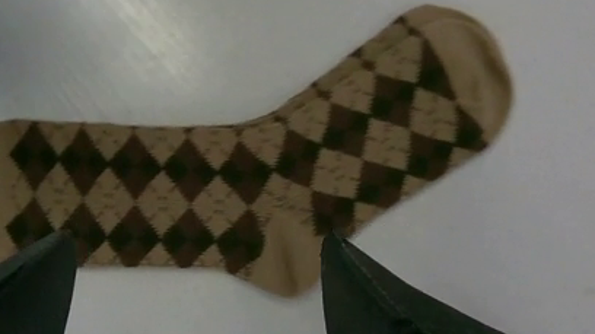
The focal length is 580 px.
[request] What's the spacing between the jaw tips and the sock @ column 244, row 200 in cm? No need to be exact. Leave out the unit.
[reply] 17
